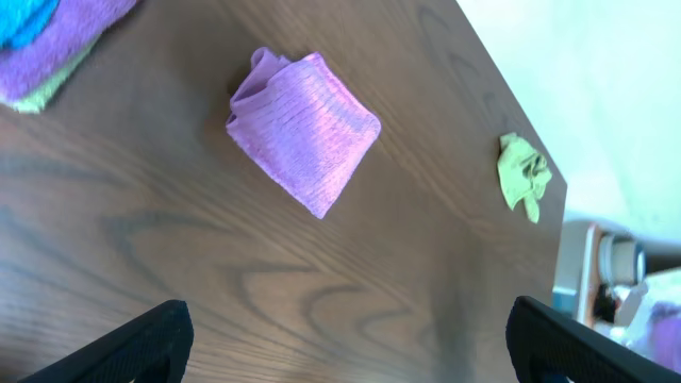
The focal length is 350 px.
How far is the folded purple cloth @ (303, 127) from where the fingertips are?
Answer:
approx. 26.0 centimetres
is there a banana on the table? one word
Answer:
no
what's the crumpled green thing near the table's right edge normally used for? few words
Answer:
wiping or cleaning surfaces
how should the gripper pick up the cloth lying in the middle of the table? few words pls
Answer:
pinch a raised fold and lift
